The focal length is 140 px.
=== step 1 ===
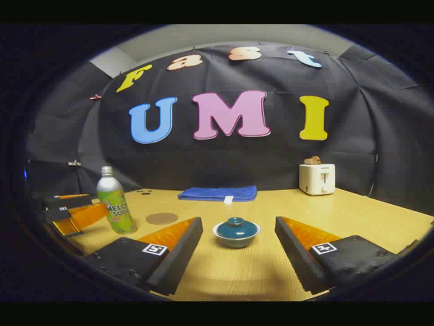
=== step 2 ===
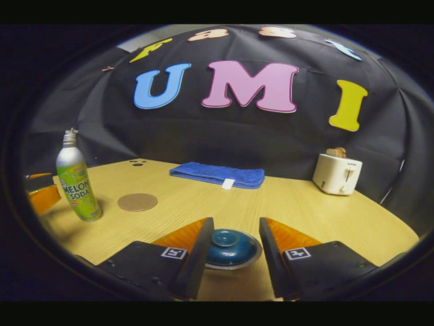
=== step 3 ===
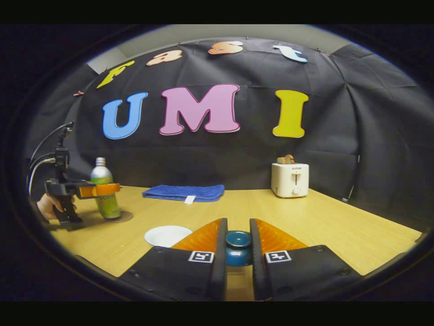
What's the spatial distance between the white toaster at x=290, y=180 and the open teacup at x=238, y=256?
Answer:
17.5 inches
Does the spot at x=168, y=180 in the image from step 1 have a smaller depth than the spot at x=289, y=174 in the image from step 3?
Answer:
nope
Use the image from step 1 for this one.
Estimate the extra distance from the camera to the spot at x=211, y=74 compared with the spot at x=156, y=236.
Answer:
19.0 inches
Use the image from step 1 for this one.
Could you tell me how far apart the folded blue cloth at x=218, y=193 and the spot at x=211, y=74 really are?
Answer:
27.5 inches
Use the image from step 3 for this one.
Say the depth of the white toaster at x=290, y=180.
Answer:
17.6 inches
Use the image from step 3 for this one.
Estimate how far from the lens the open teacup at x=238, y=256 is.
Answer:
3.3 inches
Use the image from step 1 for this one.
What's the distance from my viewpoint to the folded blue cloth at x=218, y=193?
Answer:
24.3 inches
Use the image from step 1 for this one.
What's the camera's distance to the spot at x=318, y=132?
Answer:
21.3 inches
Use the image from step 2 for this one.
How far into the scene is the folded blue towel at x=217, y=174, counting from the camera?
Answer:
19.4 inches
